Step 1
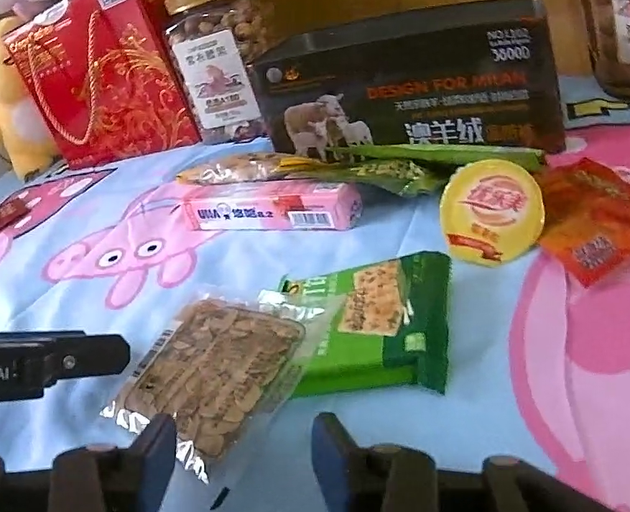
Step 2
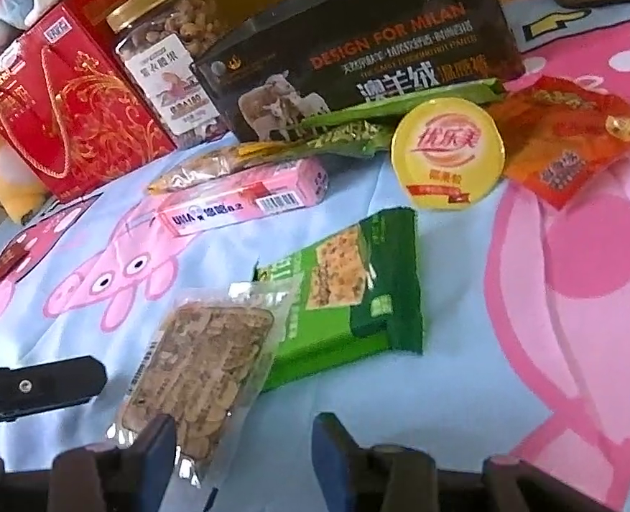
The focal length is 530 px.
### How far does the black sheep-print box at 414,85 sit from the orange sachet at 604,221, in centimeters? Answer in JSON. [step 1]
{"answer_cm": 14.9}

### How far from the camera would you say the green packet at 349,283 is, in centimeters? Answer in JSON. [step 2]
{"answer_cm": 19.2}

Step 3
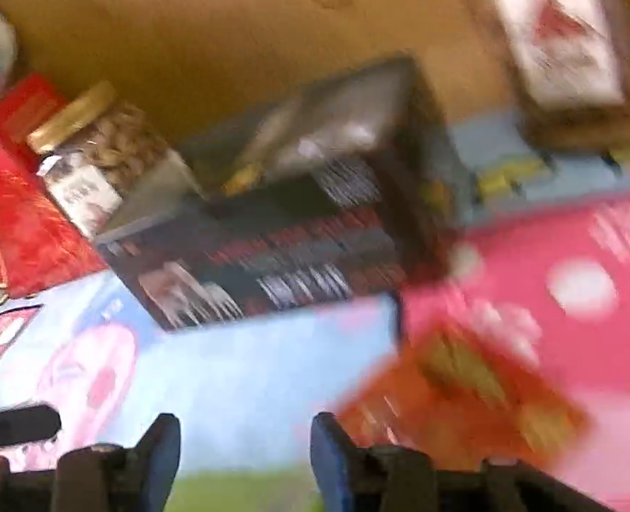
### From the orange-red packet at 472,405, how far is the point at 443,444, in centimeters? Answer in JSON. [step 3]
{"answer_cm": 1.8}

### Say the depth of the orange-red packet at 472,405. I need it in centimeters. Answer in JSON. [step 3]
{"answer_cm": 18.6}

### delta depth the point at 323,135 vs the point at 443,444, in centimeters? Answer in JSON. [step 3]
{"answer_cm": 8.2}

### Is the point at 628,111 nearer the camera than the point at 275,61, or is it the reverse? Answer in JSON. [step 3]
{"answer": "point at 628,111"}

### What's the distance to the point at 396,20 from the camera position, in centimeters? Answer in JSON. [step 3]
{"answer_cm": 40.4}

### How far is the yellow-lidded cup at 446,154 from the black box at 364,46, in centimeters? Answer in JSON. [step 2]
{"answer_cm": 12.1}

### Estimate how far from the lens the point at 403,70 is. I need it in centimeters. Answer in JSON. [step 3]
{"answer_cm": 29.5}

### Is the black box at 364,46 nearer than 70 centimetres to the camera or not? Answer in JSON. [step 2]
{"answer": true}

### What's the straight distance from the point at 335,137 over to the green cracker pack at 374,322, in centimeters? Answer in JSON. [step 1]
{"answer_cm": 18.8}

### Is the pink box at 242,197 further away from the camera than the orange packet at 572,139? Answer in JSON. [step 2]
{"answer": true}

